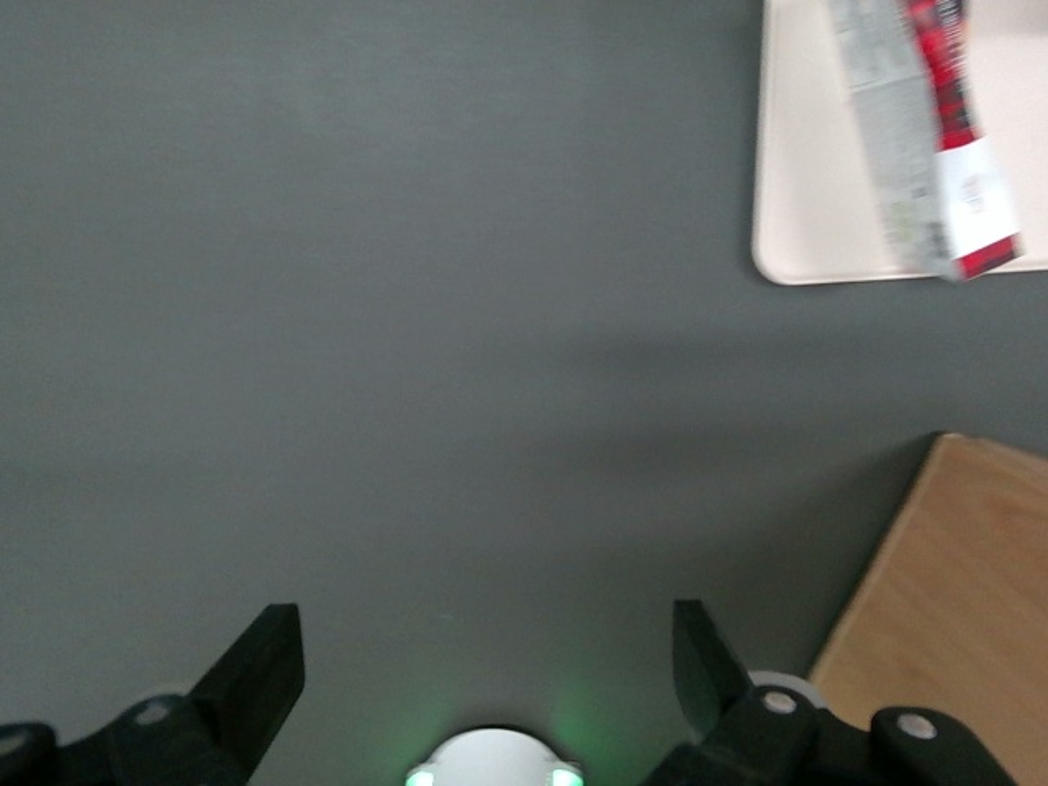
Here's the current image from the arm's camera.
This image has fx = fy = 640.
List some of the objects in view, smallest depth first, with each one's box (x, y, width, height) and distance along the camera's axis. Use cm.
wooden board: [811, 436, 237, 348], 50.8 cm
white tray: [753, 0, 295, 285], 51.0 cm

